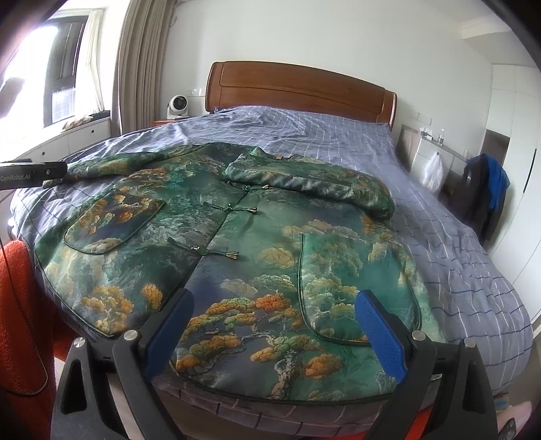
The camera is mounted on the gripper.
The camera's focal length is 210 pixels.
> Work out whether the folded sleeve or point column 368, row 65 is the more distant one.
point column 368, row 65
